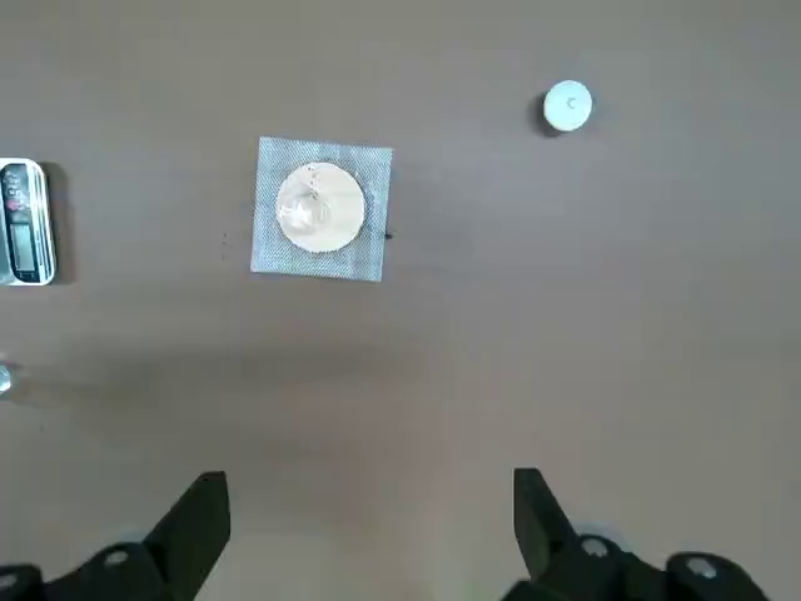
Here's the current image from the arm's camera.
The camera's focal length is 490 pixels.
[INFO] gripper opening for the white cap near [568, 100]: 2.0 inches
